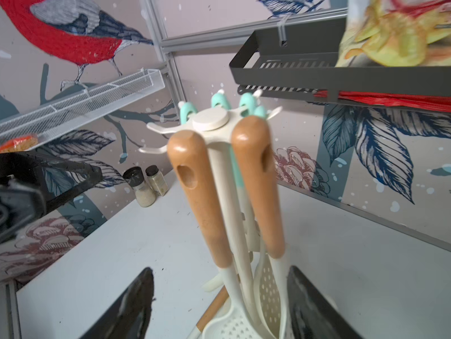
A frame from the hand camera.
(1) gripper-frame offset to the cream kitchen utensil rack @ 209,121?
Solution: Left 7 mm, up 55 mm, forward 68 mm
